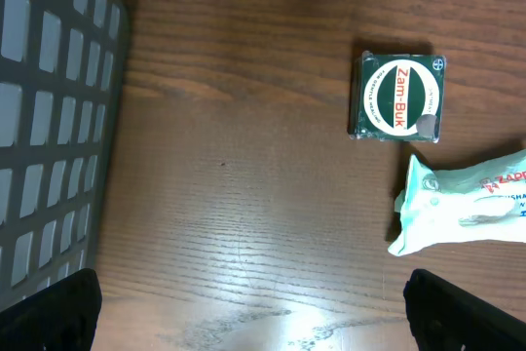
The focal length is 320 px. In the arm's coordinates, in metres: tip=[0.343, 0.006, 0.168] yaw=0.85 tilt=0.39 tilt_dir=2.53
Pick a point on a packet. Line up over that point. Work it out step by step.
Packet: at (486, 201)
Going straight down, the gripper lands at: (258, 201)
Error right in the picture: about 0.164 m
Error up in the picture: about 0.009 m
Picture right, in the arm's axes = (cos(yaw), sin(yaw)) = (cos(0.85), sin(0.85)) = (0.660, 0.751)
Picture up, in the arm's axes = (-sin(yaw), cos(yaw)) = (-0.751, 0.660)
Move = error right * picture right + error up * picture up = 0.164 * (0.660, 0.751) + 0.009 * (-0.751, 0.660) = (0.101, 0.129) m
Target = tip + move = (0.343, 0.006) + (0.101, 0.129) = (0.444, 0.135) m
Length of the move = sqrt(0.101^2 + 0.129^2) = 0.164 m
Lined up before the move (within 0.02 m)? 0.164 >= 0.02, so no
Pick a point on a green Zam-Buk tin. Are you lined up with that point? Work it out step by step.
Green Zam-Buk tin: at (397, 87)
Going straight down, the gripper lands at: (258, 201)
Error right in the picture: about 0.102 m
Error up in the picture: about 0.091 m
Picture right, in the arm's axes = (cos(yaw), sin(yaw)) = (cos(0.85), sin(0.85)) = (0.660, 0.751)
Picture up, in the arm's axes = (-sin(yaw), cos(yaw)) = (-0.751, 0.660)
Move = error right * picture right + error up * picture up = 0.102 * (0.660, 0.751) + 0.091 * (-0.751, 0.660) = (-0.001, 0.137) m
Target = tip + move = (0.343, 0.006) + (-0.001, 0.137) = (0.342, 0.143) m
Length of the move = sqrt((-0.001)^2 + 0.137^2) = 0.137 m
Lined up (within 0.02 m)? 0.137 >= 0.02, so no
